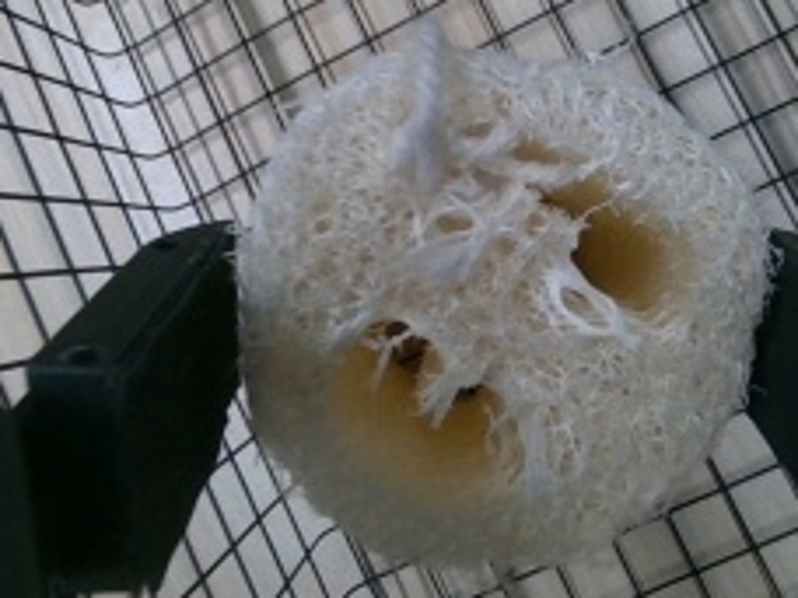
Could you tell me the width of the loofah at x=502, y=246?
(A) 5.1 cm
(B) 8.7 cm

A

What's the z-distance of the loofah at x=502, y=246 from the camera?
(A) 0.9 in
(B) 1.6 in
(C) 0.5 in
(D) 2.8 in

D

